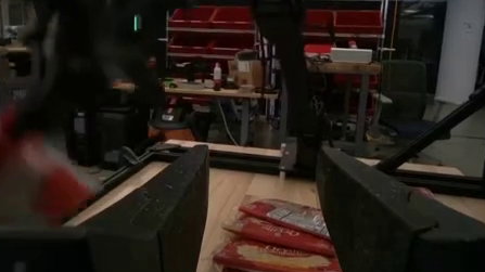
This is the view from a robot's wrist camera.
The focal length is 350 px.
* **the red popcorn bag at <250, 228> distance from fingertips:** 43.8 cm
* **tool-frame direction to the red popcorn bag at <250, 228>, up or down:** down
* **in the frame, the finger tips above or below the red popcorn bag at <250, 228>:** above
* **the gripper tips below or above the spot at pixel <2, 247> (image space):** above
